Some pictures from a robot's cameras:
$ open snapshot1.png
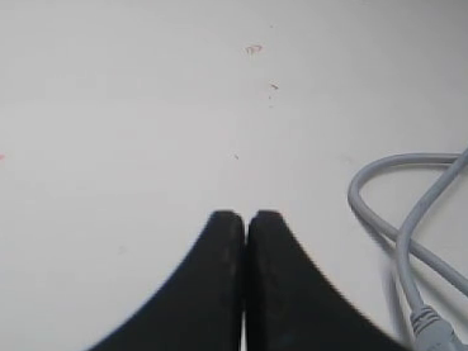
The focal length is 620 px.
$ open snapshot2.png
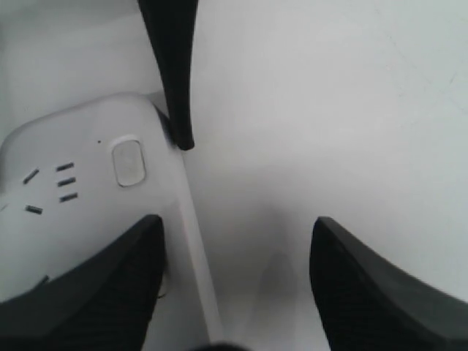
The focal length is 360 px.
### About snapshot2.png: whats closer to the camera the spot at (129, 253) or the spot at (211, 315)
spot at (129, 253)

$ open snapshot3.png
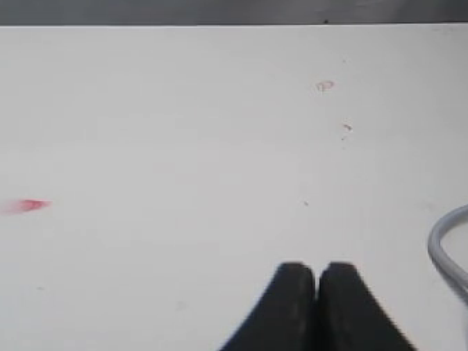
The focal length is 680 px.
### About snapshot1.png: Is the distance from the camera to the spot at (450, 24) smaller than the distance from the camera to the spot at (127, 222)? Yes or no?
No.

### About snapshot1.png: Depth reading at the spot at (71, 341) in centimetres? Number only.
31.8

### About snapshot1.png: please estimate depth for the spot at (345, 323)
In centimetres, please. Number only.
7.9

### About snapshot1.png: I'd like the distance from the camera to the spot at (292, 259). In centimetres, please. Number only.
9.7

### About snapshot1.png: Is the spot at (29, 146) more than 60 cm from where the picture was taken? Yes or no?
No.

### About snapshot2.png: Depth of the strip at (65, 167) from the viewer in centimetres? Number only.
13.5

